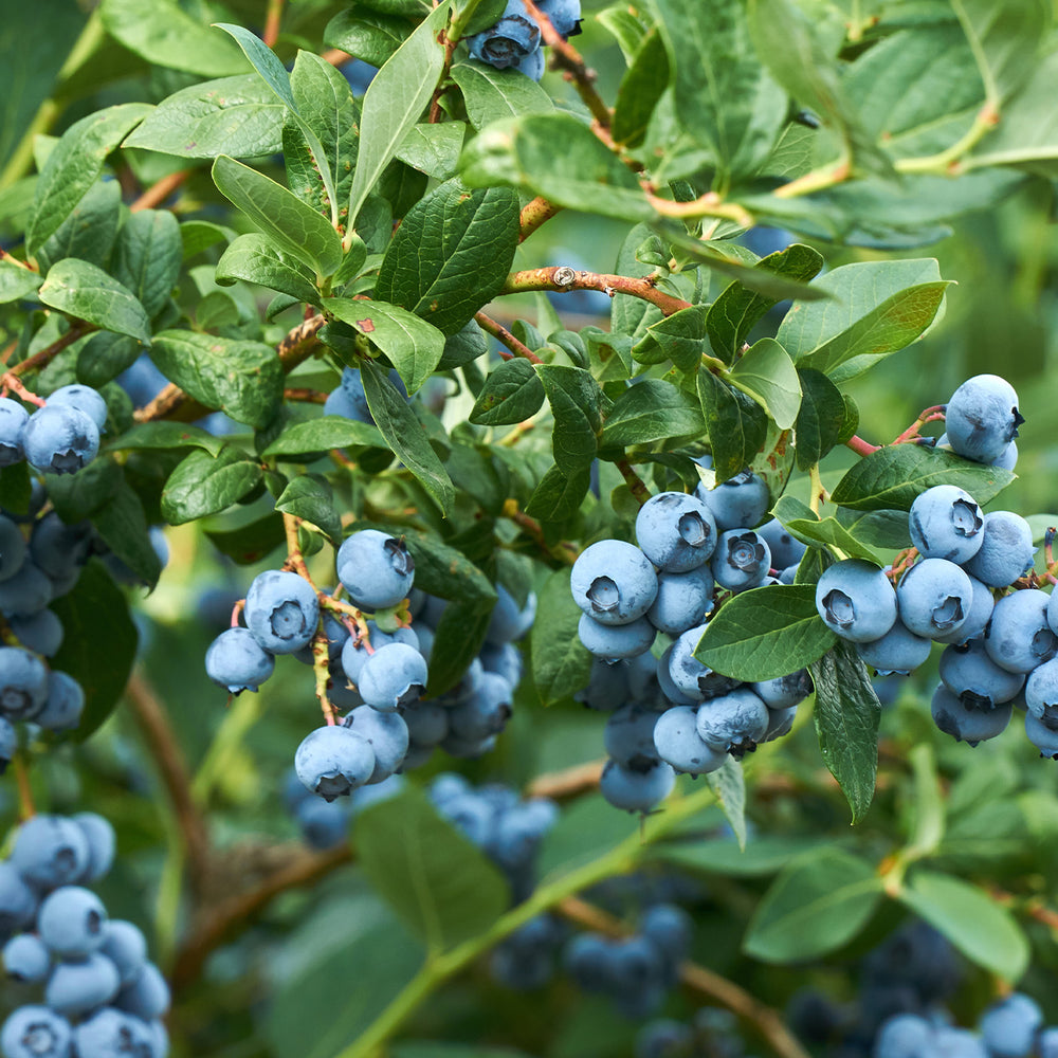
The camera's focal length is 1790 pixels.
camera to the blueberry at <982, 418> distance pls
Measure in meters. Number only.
0.321

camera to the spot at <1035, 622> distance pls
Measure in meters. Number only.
0.312

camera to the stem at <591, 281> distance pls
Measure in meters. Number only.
0.328

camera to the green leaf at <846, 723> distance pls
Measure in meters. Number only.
0.320

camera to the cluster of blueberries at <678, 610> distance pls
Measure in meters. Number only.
0.324

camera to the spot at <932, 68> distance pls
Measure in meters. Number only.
0.277

